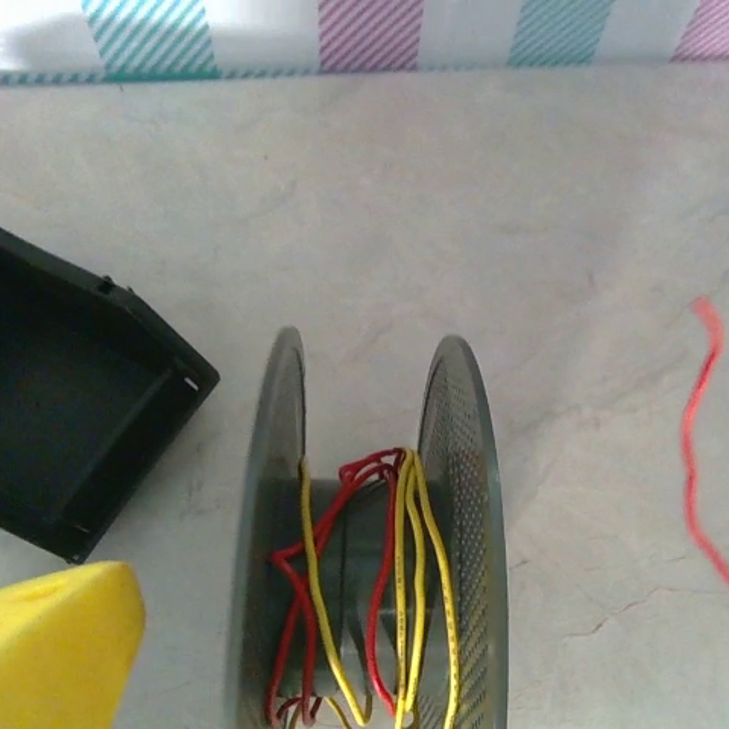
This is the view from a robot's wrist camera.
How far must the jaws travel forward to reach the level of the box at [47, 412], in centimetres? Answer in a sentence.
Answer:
Only counting the approach direction, the box at [47, 412] is forward of the fingertip plane by 23.2 centimetres.
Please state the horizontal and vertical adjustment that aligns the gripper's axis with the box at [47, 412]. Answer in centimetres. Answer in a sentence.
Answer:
The sideways and vertical offset from the gripper's axis to the box at [47, 412] is 22.6 centimetres left and 10.4 centimetres down.
